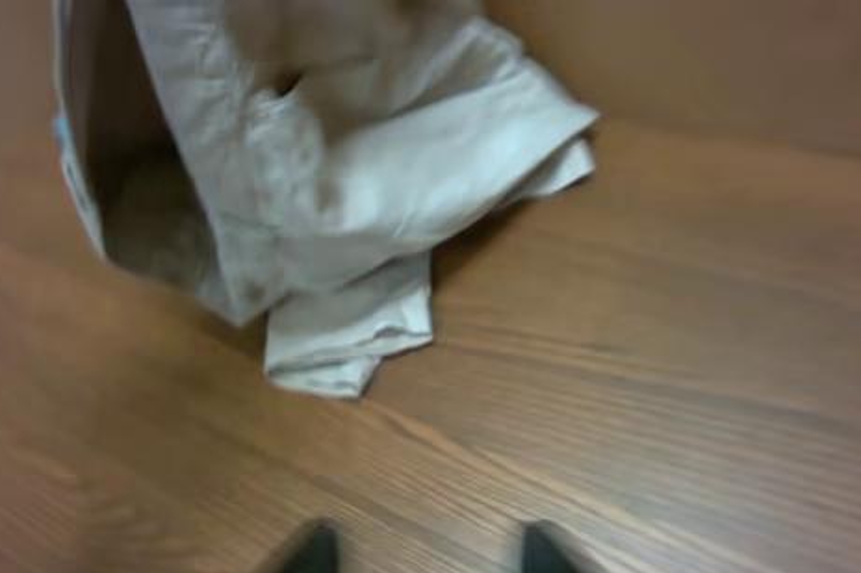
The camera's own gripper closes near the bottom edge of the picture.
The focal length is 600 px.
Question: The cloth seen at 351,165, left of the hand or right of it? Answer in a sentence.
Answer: To reach the cloth seen at 351,165, the hand has to go left.

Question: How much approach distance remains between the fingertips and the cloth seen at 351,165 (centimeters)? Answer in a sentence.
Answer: Ignoring sideways offset, the cloth seen at 351,165 is ahead of the fingertips along the tool axis by 42 cm.

